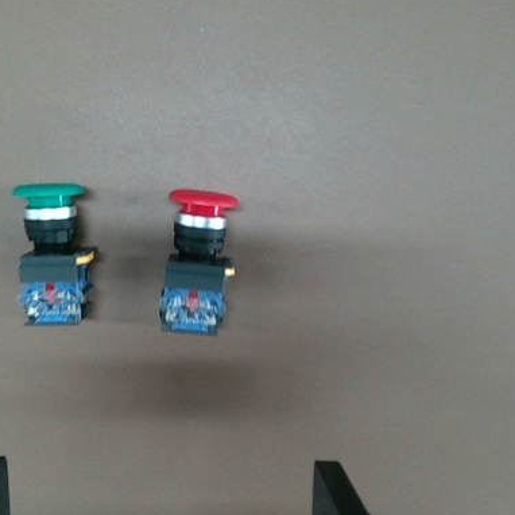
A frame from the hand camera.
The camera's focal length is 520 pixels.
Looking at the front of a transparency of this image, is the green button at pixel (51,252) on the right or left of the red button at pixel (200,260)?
left
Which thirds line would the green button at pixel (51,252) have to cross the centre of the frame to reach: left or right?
right
